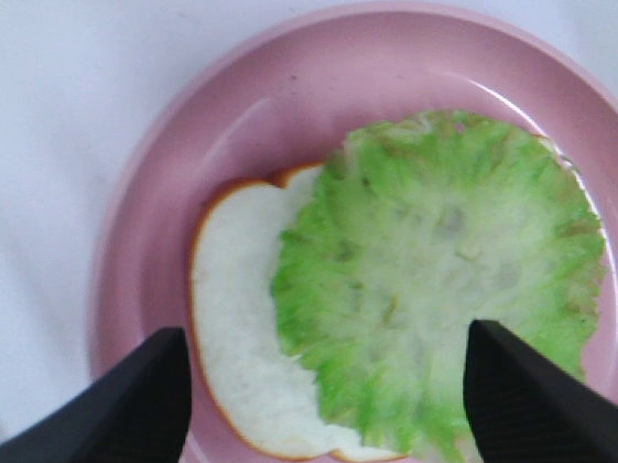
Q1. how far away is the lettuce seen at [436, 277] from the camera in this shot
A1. 0.178 m

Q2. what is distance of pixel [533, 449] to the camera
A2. 0.089 m

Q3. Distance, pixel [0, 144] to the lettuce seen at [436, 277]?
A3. 0.149 m

